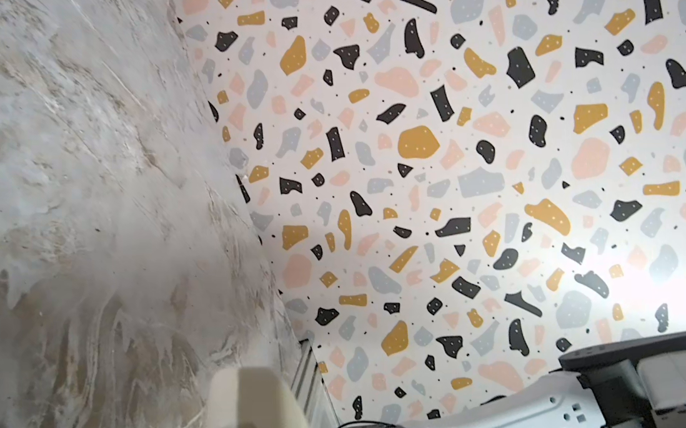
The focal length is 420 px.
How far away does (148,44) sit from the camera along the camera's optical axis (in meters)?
0.51

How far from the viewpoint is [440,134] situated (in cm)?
75.5

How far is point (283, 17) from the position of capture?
731mm

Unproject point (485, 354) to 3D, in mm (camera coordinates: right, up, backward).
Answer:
(239, -233, -787)

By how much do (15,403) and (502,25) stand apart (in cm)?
78.1

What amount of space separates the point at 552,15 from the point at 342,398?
69.5 centimetres

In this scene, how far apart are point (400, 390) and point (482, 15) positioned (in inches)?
24.04

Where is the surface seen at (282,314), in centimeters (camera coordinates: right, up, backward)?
(-10.4, -15.8, -68.3)

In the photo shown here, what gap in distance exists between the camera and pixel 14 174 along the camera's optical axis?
23.0 cm

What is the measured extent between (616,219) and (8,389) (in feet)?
2.75

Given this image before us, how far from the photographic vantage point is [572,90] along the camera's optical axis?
753 millimetres

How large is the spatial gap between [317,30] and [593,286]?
0.60 meters

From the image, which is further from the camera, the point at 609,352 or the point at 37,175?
the point at 609,352

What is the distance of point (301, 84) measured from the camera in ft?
2.44

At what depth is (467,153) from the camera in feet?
2.49

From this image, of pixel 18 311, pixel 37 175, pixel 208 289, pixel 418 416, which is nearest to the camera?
pixel 18 311

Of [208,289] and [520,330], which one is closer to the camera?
[208,289]

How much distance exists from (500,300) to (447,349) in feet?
0.39

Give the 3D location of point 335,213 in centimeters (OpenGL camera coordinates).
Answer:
(-2.0, -0.2, -76.3)

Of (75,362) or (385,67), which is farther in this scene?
(385,67)

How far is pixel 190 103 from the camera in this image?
0.59 meters

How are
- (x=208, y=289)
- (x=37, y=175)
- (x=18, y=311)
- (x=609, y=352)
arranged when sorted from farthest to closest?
(x=609, y=352)
(x=208, y=289)
(x=37, y=175)
(x=18, y=311)

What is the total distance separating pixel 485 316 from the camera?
0.78 metres
